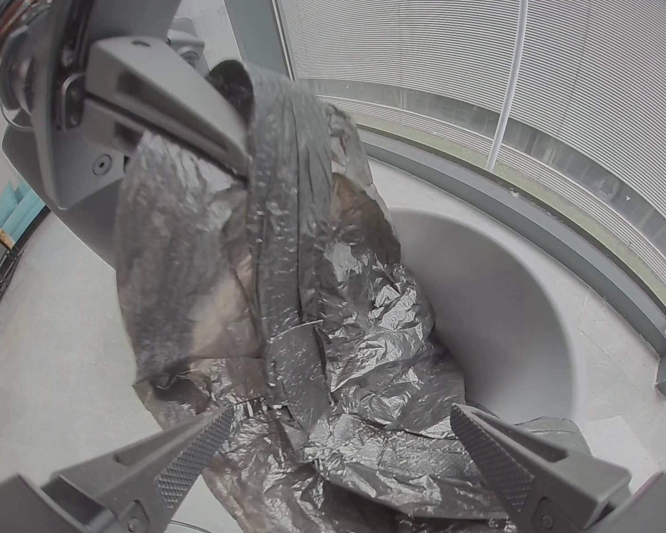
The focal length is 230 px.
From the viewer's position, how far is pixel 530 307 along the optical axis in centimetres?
12.5

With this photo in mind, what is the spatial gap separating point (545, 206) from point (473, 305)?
47.3 centimetres

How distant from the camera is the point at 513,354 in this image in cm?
14.4

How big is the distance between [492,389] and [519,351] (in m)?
0.054

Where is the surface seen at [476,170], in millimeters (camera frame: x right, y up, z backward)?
(356, 249, -514)

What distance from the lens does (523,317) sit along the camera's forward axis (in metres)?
0.131

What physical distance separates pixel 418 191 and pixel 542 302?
0.491 metres

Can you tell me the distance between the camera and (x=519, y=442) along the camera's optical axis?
5.0cm

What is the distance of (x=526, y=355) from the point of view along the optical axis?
0.132 metres

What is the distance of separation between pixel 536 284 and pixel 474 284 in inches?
1.80

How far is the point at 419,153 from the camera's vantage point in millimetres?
590

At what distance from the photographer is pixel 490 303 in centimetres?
15.3

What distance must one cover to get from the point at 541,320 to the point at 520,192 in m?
0.492

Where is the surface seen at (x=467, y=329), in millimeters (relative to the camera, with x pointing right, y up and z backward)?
(117, -53, -181)

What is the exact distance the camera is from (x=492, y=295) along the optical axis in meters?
0.149

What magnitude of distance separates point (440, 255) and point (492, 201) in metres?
0.422

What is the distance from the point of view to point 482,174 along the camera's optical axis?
506 mm

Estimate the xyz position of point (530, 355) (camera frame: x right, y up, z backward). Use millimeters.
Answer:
(143, -61, -128)
